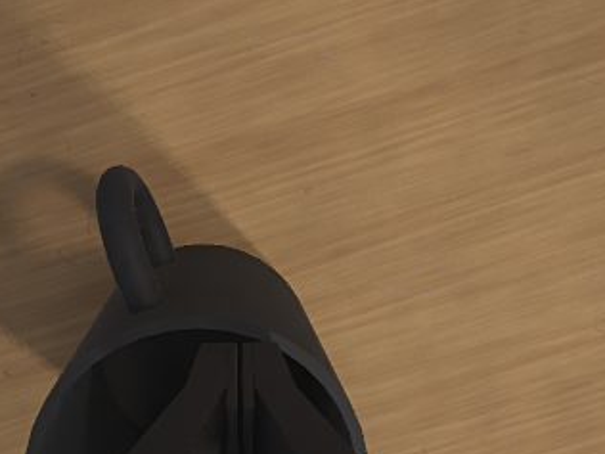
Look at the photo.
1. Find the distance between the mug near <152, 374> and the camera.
Depth: 21.7 centimeters.
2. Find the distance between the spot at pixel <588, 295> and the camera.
Depth: 24.3 centimeters.
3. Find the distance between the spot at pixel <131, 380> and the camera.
Depth: 21.6 centimeters.
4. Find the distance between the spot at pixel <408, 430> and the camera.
Depth: 24.1 centimeters.
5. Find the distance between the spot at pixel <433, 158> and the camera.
Depth: 22.4 centimeters.
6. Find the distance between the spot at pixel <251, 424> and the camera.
Depth: 10.7 centimeters.
